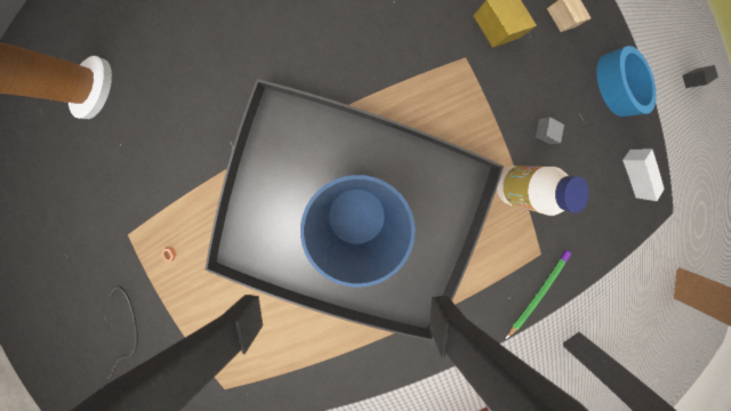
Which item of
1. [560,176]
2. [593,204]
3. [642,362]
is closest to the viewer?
[560,176]

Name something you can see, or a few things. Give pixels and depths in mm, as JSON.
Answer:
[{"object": "cube", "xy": [549, 130], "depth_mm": 272}, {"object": "block", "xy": [504, 21], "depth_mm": 237}, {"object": "cup", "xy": [358, 231], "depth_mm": 294}, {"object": "nut", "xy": [166, 254], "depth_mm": 292}, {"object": "pencil", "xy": [540, 292], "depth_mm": 314}, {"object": "tray", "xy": [319, 153], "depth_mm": 286}]

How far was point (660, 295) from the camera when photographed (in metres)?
1.228

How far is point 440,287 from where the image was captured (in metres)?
0.310

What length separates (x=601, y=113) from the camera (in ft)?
0.967

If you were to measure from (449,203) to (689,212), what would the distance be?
2.450 metres

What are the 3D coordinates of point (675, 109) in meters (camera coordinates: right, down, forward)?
(2.084, -0.649, 1.056)

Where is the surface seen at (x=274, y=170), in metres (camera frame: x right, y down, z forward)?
(-0.093, -0.036, 0.286)

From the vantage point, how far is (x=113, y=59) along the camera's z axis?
257mm

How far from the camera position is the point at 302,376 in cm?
32.4

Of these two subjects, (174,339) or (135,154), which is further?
(174,339)

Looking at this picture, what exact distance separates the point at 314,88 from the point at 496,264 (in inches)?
11.14

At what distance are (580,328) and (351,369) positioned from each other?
156.5 centimetres

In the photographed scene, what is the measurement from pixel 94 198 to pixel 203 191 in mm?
201

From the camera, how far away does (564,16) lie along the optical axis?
253 millimetres

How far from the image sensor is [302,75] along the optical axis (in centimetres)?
27.7

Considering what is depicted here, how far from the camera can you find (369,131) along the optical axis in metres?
0.285

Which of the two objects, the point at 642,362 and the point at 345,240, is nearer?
the point at 345,240
